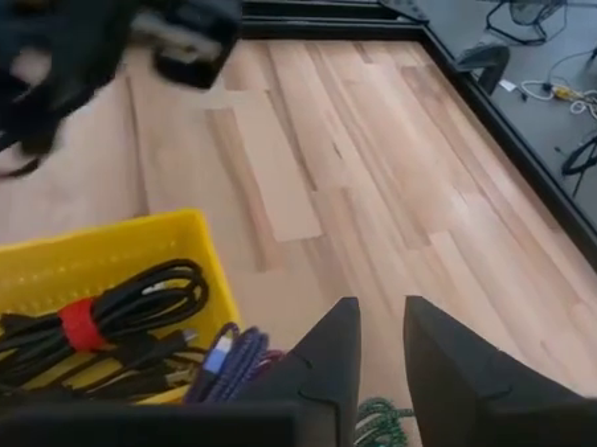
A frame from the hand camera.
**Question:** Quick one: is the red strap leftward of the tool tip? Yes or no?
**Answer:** yes

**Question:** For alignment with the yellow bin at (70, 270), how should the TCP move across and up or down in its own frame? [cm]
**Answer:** The sideways and vertical offset from the gripper's axis to the yellow bin at (70, 270) is 17.5 cm left and 5.1 cm down.

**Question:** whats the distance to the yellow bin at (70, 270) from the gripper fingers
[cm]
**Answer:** Distance from the fingertips to the yellow bin: 22.7 cm.

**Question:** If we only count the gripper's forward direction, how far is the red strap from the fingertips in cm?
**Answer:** The fingertips would draw level with the red strap after a forward move of 10.4 cm.

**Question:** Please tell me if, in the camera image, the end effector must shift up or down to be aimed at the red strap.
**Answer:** Per the wrist feed, pointing the jaws at the red strap needs a move down.

